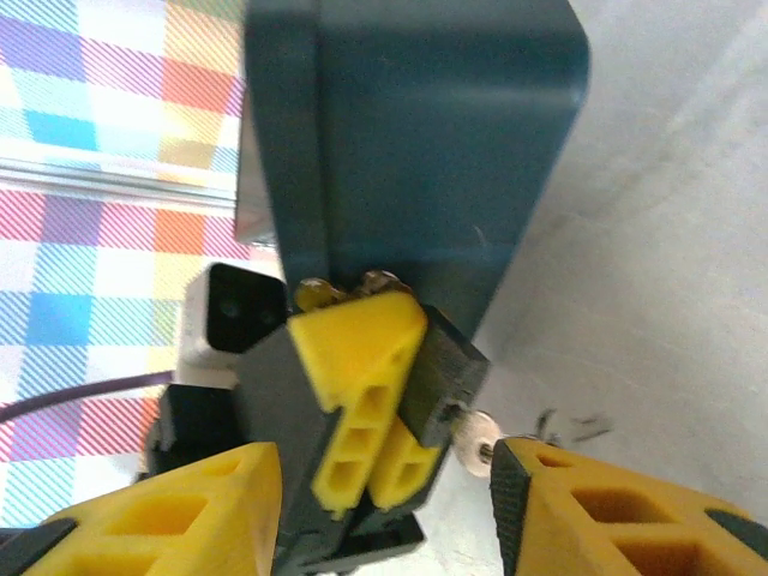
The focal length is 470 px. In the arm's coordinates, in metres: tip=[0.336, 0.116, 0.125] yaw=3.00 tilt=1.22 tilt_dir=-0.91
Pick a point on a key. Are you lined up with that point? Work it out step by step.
Key: at (478, 427)
Where the gripper would land, going straight down: (719, 442)
Gap right in the image: about -0.013 m
Gap up in the image: about 0.006 m
Image right, in the arm's axes = (cos(yaw), sin(yaw)) = (cos(3.00), sin(3.00)) = (-0.990, 0.141)
Image up, in the arm's axes = (-sin(yaw), cos(yaw)) = (-0.141, -0.990)
Move = gap right * image right + gap up * image up = -0.013 * (-0.990, 0.141) + 0.006 * (-0.141, -0.990) = (0.012, -0.008) m
Target = tip + move = (0.336, 0.116) + (0.012, -0.008) = (0.348, 0.108) m
Distance to move = sqrt(0.012^2 + (-0.008)^2) = 0.014 m
Lined up (within 0.02 m)? 0.014 < 0.02, so yes
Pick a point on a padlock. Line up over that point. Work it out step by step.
Padlock: at (450, 360)
Where the gripper would land, going straight down: (719, 442)
Gap right in the image: about -0.018 m
Gap up in the image: about 0.024 m
Image right, in the arm's axes = (cos(yaw), sin(yaw)) = (cos(3.00), sin(3.00)) = (-0.990, 0.141)
Image up, in the arm's axes = (-sin(yaw), cos(yaw)) = (-0.141, -0.990)
Move = gap right * image right + gap up * image up = -0.018 * (-0.990, 0.141) + 0.024 * (-0.141, -0.990) = (0.014, -0.026) m
Target = tip + move = (0.336, 0.116) + (0.014, -0.026) = (0.350, 0.090) m
Distance to move = sqrt(0.014^2 + (-0.026)^2) = 0.030 m
Already lined up (within 0.02 m)? 0.030 >= 0.02, so no
